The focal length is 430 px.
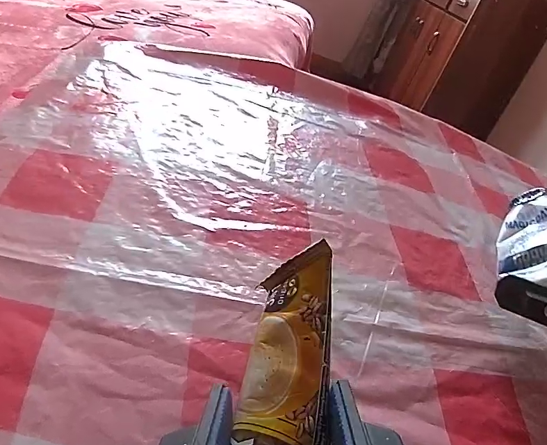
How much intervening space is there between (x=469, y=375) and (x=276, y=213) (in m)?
0.137

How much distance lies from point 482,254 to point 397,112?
0.683 feet

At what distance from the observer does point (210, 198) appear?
0.236 m

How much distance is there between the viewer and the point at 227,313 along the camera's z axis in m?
0.178

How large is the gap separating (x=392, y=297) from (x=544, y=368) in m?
0.111

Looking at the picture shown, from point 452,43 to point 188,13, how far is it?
1006 millimetres

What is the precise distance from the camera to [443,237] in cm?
28.1

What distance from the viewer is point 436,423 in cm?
16.1

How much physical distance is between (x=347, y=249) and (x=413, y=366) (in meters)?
0.077

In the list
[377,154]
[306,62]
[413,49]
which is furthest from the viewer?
[413,49]

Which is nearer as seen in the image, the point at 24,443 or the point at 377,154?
the point at 24,443

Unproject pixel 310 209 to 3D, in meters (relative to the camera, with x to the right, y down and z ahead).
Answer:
(0.022, -0.008, 0.256)

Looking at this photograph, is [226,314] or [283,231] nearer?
[226,314]

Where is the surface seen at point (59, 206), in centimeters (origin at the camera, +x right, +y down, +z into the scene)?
(-10.8, -1.1, 19.8)

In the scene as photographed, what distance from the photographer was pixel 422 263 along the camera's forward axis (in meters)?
0.250

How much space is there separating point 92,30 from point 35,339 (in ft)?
2.325

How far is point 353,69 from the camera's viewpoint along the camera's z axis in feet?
8.102

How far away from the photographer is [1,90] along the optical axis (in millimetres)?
463

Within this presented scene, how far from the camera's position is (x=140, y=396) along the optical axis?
13.7 cm

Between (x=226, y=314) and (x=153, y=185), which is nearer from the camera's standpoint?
(x=226, y=314)

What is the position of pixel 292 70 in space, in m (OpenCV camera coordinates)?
(0.018, -0.156, 0.417)

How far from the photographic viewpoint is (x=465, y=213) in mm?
322

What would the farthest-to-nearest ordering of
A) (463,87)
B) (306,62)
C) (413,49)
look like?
(413,49) > (463,87) > (306,62)
